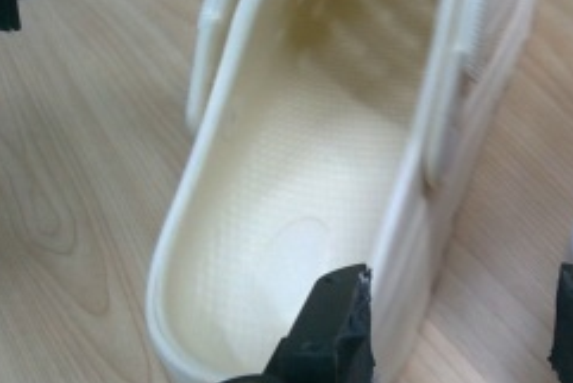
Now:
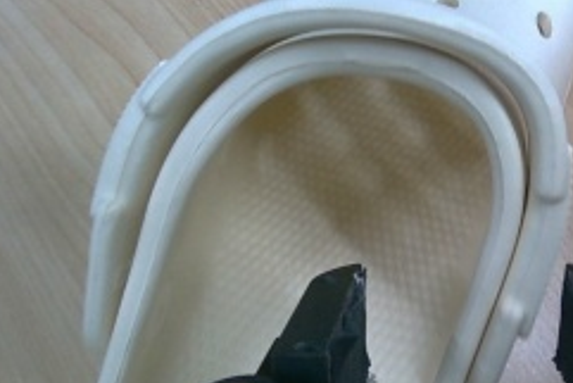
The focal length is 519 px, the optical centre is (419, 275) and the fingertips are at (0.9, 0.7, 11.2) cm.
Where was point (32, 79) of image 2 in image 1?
[139, 44]
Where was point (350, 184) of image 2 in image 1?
[365, 73]
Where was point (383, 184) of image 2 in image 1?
[388, 72]
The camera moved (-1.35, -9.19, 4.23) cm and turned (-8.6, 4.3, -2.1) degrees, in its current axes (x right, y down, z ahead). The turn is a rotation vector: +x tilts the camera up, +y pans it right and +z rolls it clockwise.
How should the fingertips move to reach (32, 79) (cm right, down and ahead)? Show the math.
Match in image 1: (139, 44)
Lens distortion: small
With the camera's turn undone = (139, 44) rotated by (8.6, -4.3, 2.1) degrees = (70, -84)
Shift in y = -84 - 79 = -163 px
Pixels from centre = -84 - 275 = -359 px
Depth = (focal length * move down - pixels from centre * move ahead) / shift = (519 * (-9.19) - (-359) * 4.23) / (-163) = (-4769.61 - (-1518.57)) / (-163) = -3251.04 / (-163) = 19.9 cm
Right of the camera: about -15.1 cm
Down from the camera: about -7.6 cm
From the fingertips = (right, down, depth) - fingertips = (-15.1, -7.6, 19.9) - (0.9, 0.7, 11.2) = (-16.0, -8.3, 8.7) cm
Would closing now pinch that exact spot? no
